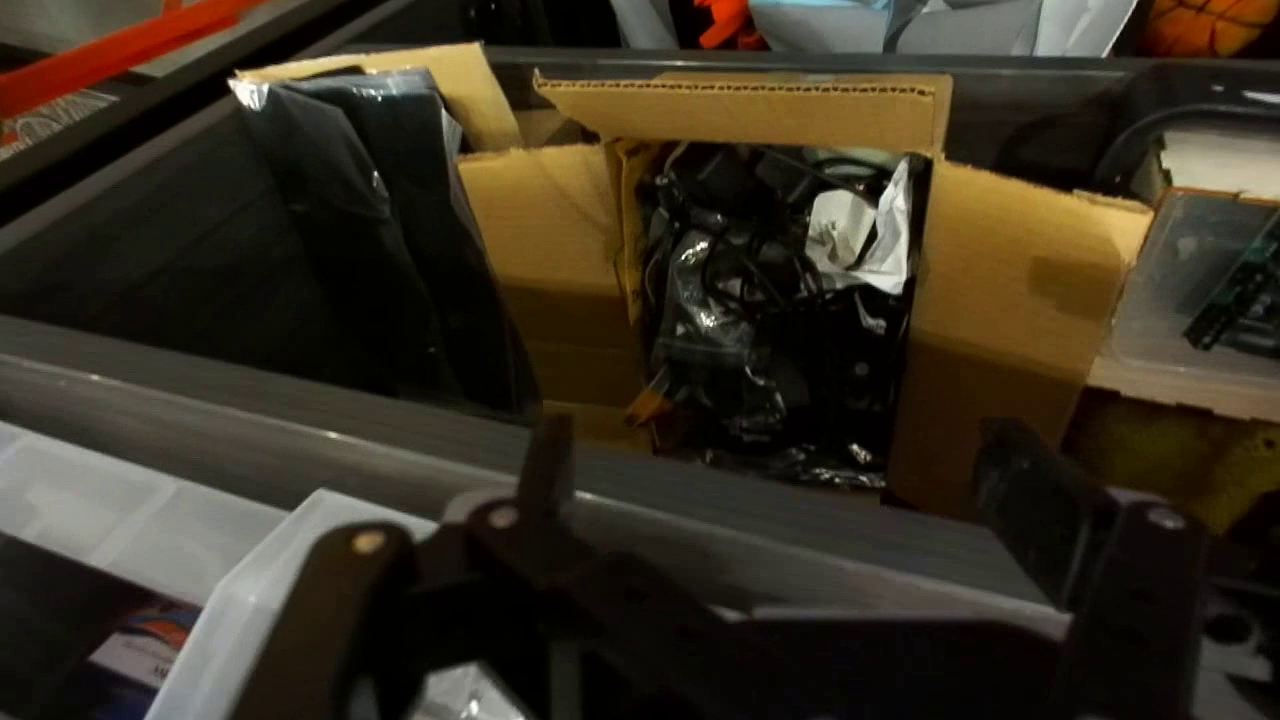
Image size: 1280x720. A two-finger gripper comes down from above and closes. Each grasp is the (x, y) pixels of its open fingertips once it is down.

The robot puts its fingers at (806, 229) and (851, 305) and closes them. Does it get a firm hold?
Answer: Yes

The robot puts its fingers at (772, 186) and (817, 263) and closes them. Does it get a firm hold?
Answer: No

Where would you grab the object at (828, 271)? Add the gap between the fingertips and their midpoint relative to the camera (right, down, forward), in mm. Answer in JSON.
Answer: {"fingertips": [[814, 233], [846, 305]], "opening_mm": 58, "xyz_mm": [119, -56, 460]}

